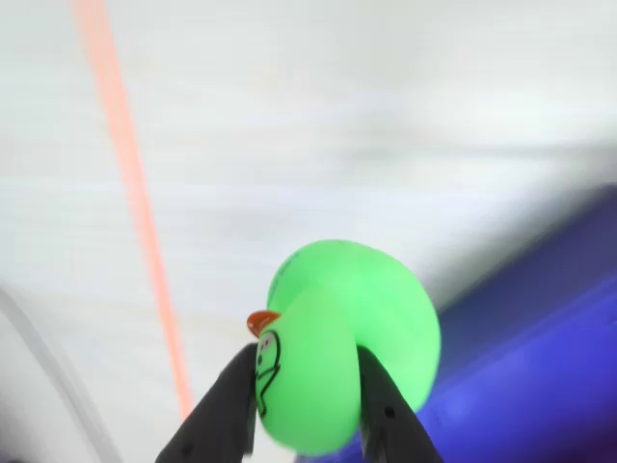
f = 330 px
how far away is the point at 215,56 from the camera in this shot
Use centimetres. around 19.7cm
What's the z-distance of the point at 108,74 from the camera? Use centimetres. around 22.4cm
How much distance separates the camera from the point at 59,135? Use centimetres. around 24.7cm
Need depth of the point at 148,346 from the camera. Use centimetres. around 26.8cm
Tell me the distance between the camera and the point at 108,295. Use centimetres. around 27.3cm
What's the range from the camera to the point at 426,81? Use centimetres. around 17.0cm
